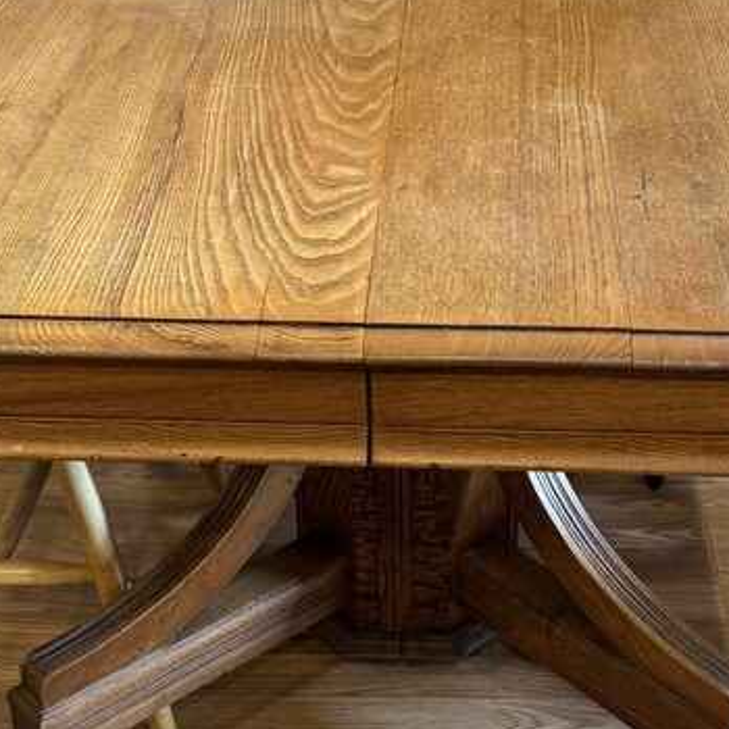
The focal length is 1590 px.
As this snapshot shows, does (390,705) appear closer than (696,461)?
No

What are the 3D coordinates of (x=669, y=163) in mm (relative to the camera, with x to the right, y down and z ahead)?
(235, -155, 1209)

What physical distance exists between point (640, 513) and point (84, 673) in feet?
2.60

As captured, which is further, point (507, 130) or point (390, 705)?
point (390, 705)

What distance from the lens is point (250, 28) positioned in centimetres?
146

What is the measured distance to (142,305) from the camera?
1.06 m

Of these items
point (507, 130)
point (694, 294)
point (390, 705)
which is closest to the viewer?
point (694, 294)

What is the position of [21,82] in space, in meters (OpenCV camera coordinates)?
(-0.29, -0.24, 1.37)

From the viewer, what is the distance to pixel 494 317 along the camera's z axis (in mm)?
1040

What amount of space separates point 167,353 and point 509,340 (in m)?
0.22

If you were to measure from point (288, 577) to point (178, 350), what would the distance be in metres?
0.77

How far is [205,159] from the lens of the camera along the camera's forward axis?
4.06ft

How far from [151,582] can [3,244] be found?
597mm

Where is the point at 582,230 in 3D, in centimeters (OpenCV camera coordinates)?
(15, -10, 112)

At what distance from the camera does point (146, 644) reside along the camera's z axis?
1.64 meters

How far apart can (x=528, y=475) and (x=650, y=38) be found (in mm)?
463

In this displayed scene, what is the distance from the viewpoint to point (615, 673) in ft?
5.38

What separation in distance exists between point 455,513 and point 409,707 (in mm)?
242

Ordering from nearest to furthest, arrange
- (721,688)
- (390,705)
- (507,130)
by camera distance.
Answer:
(507,130) < (721,688) < (390,705)

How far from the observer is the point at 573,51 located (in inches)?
54.6

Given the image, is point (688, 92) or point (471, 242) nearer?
point (471, 242)

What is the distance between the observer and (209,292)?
1.07m

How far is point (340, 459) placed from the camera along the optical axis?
1.10 meters
